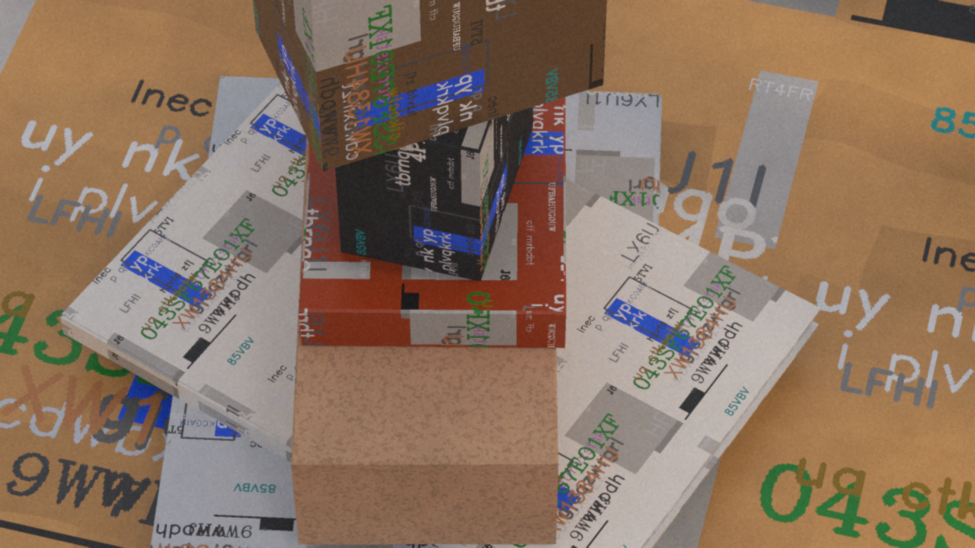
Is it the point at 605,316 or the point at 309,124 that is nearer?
the point at 309,124

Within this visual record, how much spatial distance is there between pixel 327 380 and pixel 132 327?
0.106 metres

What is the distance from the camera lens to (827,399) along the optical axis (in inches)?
42.11

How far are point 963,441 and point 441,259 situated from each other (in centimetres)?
21.1

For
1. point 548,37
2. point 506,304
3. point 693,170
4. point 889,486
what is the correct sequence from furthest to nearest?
point 693,170
point 889,486
point 506,304
point 548,37

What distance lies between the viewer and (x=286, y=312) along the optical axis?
1.062 meters

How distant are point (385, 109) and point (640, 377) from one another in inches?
7.06

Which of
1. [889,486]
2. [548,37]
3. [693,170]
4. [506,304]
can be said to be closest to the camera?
[548,37]

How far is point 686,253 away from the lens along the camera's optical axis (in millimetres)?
1078

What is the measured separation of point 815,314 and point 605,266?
3.05 inches

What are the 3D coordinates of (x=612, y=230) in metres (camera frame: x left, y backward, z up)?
(-0.046, -1.085, 0.016)

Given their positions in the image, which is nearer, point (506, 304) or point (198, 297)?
point (506, 304)

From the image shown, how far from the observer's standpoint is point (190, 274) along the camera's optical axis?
3.520 ft

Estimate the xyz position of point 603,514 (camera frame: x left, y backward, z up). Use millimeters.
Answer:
(-39, -1010, -81)

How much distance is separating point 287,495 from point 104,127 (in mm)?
196

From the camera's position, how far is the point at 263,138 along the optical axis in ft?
3.649

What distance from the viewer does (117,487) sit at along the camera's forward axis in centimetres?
104.7

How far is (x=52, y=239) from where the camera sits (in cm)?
111.5

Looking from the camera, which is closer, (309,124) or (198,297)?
(309,124)

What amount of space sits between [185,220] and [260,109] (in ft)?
0.193

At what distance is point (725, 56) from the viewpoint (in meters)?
1.171

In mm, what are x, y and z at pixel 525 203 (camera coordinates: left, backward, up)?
(-13, -1003, 24)

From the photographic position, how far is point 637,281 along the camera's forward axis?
3.512ft
